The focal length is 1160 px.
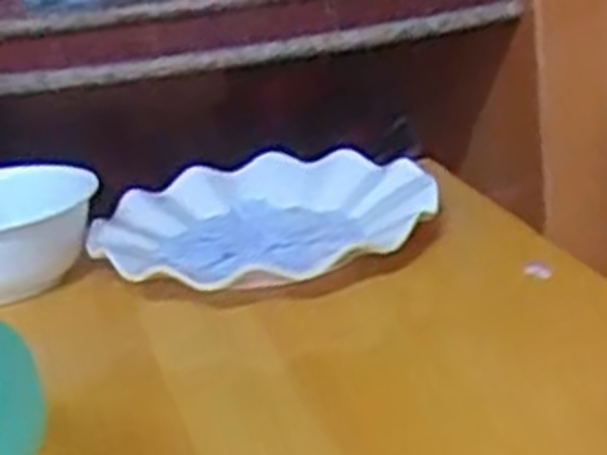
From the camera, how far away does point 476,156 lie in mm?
1203

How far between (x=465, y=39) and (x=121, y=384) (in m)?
0.582

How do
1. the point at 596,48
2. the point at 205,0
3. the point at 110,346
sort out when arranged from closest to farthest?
1. the point at 110,346
2. the point at 205,0
3. the point at 596,48

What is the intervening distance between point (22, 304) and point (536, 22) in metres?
0.566

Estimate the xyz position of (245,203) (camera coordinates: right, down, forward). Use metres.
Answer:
(-0.035, -0.014, 0.708)

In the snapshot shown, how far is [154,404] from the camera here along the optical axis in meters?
0.546

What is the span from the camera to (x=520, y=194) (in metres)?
1.327

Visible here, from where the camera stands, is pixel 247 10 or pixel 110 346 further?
pixel 247 10

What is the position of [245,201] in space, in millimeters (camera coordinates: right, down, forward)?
(-35, -15, 710)

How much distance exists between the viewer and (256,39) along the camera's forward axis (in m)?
0.976

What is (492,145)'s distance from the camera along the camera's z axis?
1200 millimetres

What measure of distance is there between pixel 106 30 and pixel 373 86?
9.65 inches

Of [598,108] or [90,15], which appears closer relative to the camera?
[90,15]

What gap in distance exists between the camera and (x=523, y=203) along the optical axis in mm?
1340

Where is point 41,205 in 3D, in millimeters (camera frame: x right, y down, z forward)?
(-150, -12, 677)

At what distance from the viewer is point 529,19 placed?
3.435ft

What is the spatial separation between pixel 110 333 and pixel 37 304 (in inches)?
1.68

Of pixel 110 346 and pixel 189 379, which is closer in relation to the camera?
pixel 189 379

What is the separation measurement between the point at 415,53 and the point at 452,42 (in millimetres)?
36

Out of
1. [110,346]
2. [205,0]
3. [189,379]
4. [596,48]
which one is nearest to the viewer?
[189,379]

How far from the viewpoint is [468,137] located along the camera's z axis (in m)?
1.161

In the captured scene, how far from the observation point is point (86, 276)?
640 millimetres

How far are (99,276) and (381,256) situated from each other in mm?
161
